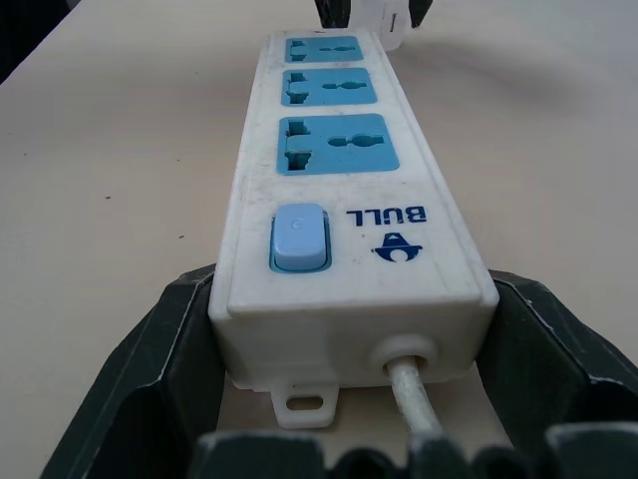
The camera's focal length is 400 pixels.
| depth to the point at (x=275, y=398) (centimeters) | 9 |
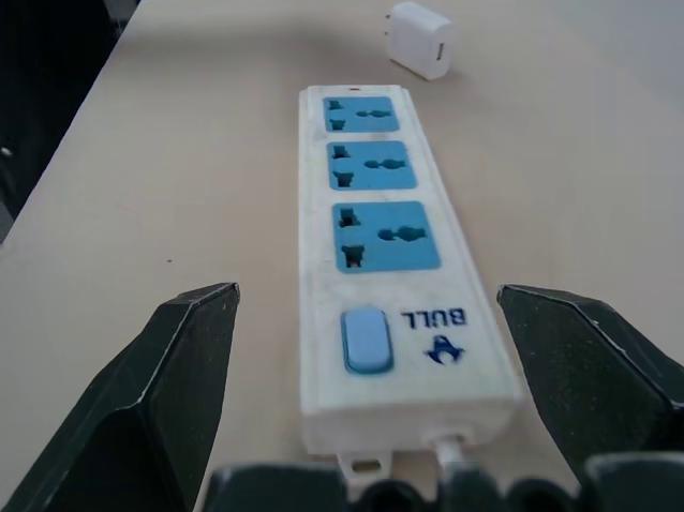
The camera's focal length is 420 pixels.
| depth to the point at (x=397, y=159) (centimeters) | 18 |
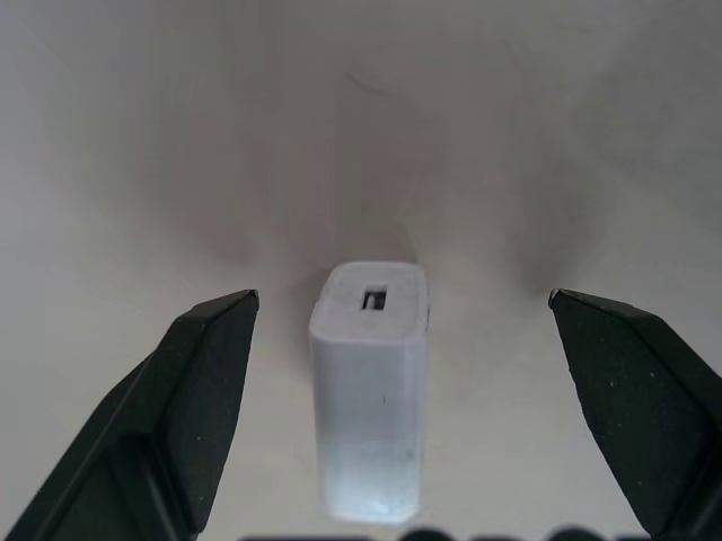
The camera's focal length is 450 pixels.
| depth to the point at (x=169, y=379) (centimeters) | 6 |
